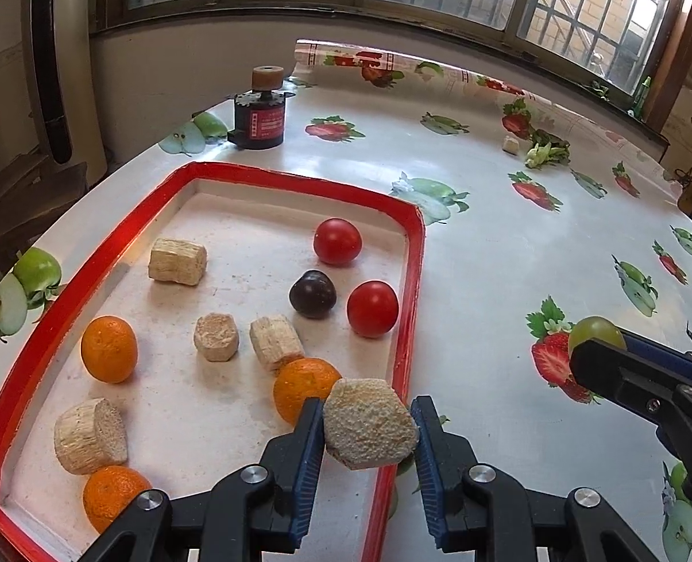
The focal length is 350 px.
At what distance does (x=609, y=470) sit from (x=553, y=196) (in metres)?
0.356

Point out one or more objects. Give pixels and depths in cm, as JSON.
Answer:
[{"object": "beige rough chunk", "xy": [370, 430], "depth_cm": 9.7}, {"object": "red-rimmed tray", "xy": [410, 307], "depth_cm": 19.9}, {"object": "dark plum", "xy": [314, 295], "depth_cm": 20.1}]

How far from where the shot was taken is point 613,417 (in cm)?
18.5

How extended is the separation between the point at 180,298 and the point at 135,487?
12.6cm

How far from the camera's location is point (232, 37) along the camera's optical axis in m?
1.192

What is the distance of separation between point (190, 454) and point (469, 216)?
0.303 m

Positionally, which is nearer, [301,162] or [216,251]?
[216,251]

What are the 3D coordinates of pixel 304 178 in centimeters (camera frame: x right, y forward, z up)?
(-3.3, 27.2, 8.1)

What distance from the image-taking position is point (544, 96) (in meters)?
1.054

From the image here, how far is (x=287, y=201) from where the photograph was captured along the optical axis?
28.6cm

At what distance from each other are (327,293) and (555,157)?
0.501 m

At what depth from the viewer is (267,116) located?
34.2 cm

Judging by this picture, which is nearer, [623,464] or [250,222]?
[623,464]

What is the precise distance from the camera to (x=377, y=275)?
24.7 centimetres

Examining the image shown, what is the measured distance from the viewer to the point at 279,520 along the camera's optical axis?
0.064 meters

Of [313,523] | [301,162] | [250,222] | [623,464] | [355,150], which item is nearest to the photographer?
[313,523]

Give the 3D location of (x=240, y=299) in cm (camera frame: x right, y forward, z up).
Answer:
(-6.6, 21.5, -1.1)

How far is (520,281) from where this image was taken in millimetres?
268
